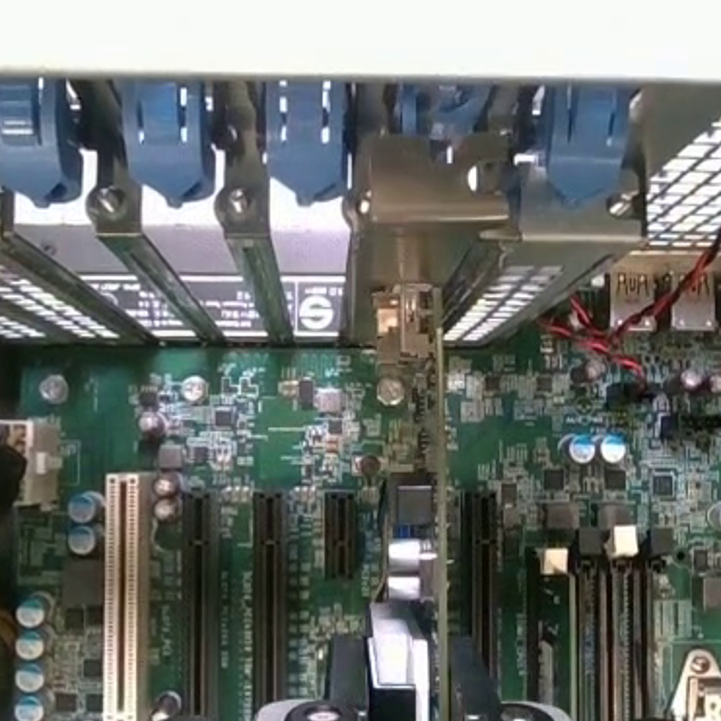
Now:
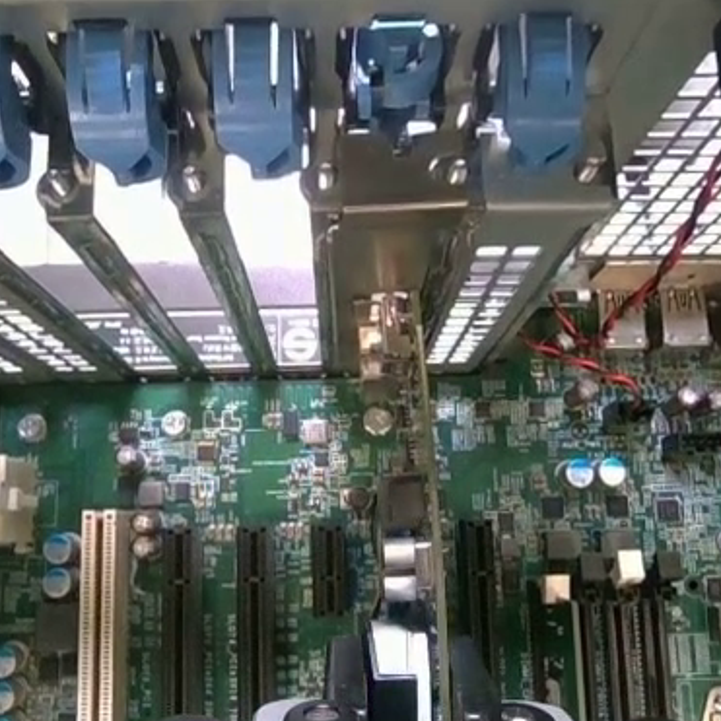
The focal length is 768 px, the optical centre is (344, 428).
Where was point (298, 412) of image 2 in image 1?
[313, 381]
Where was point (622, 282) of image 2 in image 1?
[635, 268]
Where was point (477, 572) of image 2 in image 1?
[480, 540]
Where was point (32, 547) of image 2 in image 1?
[56, 504]
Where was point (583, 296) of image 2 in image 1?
[597, 281]
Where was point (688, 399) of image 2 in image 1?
[690, 382]
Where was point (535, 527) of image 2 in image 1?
[536, 498]
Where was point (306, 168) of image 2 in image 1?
[348, 191]
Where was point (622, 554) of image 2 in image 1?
[618, 530]
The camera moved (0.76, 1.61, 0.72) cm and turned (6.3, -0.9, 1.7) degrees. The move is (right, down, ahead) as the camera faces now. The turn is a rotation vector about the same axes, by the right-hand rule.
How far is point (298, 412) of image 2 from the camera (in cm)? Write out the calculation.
In image 1: (313, 381)
Lens distortion: small
Corrected for the turn = (313, 381) rotated by (-6.3, 0.9, -1.7) degrees = (325, 466)
Shift in y = 466 - 412 = 54 px
Pixels from centre = 466 - 428 = 38 px
Depth = (focal length * move down - pixels from centre * move ahead) / shift = (768 * 1.61 - 38 * 0.72) / 54 = (1236.48 - 27.36) / 54 = 1209.12 / 54 = 22.4 cm
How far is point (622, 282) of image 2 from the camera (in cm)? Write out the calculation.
In image 1: (635, 268)
Lens distortion: small
Corrected for the turn = (635, 268) rotated by (-6.3, 0.9, -1.7) degrees = (640, 345)
Shift in y = 345 - 282 = 63 px
Pixels from centre = 345 - 428 = -83 px
Depth = (focal length * move down - pixels from centre * move ahead) / shift = (768 * 1.61 - (-83) * 0.72) / 63 = (1236.48 - (-59.76)) / 63 = 1296.24 / 63 = 20.6 cm
